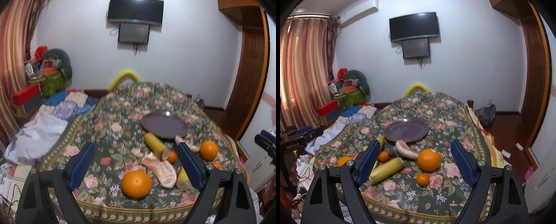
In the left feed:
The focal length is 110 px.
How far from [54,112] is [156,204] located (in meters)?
0.88

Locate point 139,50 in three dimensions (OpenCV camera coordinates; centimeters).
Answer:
(2.2, -85.3, 139.9)

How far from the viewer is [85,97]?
964 mm

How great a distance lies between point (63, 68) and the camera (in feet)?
4.17

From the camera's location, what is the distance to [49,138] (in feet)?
1.42

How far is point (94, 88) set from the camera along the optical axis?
5.303ft

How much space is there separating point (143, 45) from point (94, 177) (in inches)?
62.35

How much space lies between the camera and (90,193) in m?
0.18

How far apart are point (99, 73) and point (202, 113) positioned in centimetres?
142.5

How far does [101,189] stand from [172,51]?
5.663 feet

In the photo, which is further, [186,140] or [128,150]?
[186,140]

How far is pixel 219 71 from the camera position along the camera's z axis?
1.59m

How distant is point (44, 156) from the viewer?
0.768 feet

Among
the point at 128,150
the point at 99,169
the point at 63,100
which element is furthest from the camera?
the point at 63,100

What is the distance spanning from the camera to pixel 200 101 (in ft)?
5.27

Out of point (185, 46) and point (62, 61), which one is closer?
point (62, 61)

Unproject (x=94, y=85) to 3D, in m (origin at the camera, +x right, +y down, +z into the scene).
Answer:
(-0.665, -0.408, 1.589)

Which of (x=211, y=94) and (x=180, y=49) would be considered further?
(x=211, y=94)

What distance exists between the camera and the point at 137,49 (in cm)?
139.2

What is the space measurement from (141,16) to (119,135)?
1.51 m

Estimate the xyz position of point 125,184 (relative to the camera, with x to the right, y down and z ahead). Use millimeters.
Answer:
(-24, 143, 187)

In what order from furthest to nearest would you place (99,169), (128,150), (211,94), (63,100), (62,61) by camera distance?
(211,94) → (62,61) → (63,100) → (128,150) → (99,169)

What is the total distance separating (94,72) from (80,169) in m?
1.66
